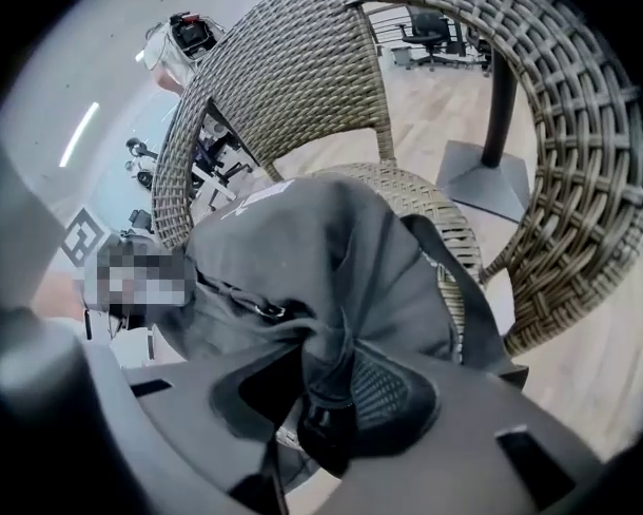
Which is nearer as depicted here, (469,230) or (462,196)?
(469,230)

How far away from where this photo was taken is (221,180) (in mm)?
1509

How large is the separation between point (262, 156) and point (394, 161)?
0.788 ft

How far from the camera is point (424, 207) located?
0.518ft

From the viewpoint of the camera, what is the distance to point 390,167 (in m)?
0.21

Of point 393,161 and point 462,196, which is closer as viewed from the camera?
point 393,161

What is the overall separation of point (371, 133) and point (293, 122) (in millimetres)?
931

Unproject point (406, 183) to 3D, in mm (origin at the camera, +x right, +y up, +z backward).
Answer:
(111, 99, -182)

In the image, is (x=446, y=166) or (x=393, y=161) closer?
(x=393, y=161)

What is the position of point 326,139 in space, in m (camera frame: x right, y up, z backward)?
(0.029, 0.910, -1.071)

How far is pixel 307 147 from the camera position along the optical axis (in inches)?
45.54

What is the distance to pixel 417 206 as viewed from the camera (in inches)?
6.38

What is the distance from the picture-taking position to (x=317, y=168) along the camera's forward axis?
0.96m

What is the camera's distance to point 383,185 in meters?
0.20

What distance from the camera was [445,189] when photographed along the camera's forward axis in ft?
1.67

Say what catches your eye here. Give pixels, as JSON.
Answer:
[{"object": "bag", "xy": [327, 274]}]

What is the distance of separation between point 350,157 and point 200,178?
138.4cm

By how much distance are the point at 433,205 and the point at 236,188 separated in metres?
1.91
